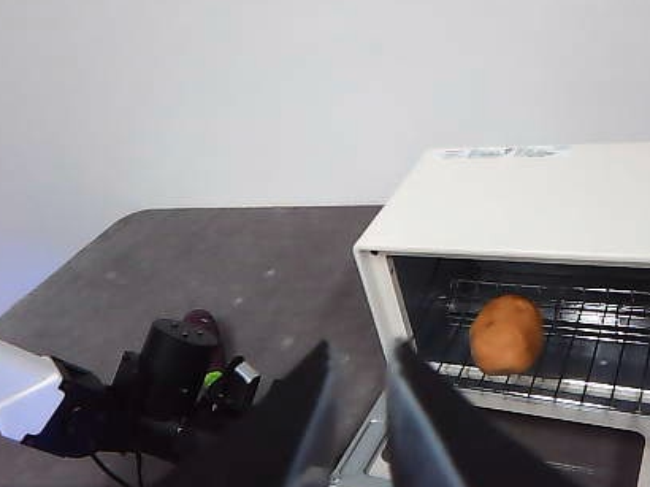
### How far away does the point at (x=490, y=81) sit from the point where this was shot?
97.9 cm

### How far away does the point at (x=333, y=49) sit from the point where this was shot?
104.7 cm

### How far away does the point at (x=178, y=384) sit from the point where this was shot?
61.7 cm

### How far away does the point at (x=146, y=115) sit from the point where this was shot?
126.0 cm

